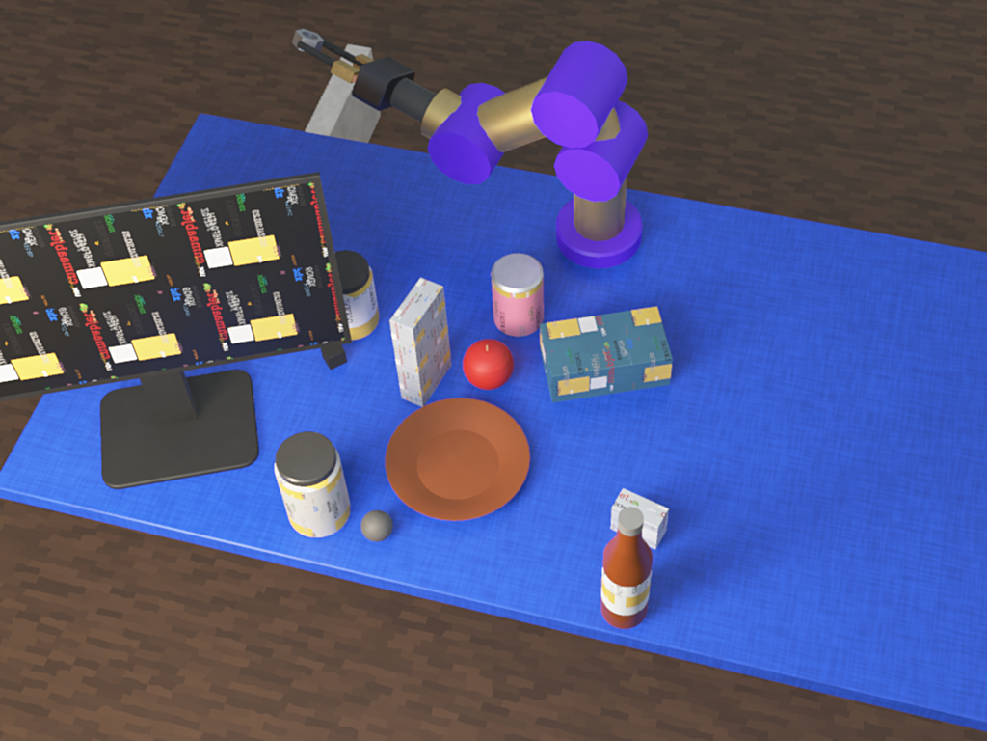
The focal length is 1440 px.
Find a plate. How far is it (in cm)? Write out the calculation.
Pixel: (457, 459)
Edges: (386, 459), (529, 459)
Apparent size = 529 - 386 = 143 px
Actual size ≈ 19.8 cm
Distance from the camera = focal length * actual size / apparent size = 1440 * 19.8 / 143 = 199.4 cm
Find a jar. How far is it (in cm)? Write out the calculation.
Pixel: (312, 483)
Edges: (282, 491), (343, 476)
Apparent size = sqrt((343 - 282)^2 + (491 - 476)^2) = 63 px
Actual size ≈ 8.1 cm
Distance from the camera = focal length * actual size / apparent size = 1440 * 8.1 / 63 = 185.1 cm
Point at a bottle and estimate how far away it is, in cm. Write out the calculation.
Pixel: (626, 572)
Edges: (602, 565), (650, 569)
Apparent size = sqrt((650 - 602)^2 + (569 - 565)^2) = 48 px
Actual size ≈ 5.8 cm
Distance from the camera = focal length * actual size / apparent size = 1440 * 5.8 / 48 = 174.0 cm
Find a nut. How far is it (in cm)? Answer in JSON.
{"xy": [307, 39], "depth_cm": 216.2}
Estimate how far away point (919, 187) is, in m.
3.48
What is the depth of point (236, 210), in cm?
172.2
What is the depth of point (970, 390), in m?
2.05
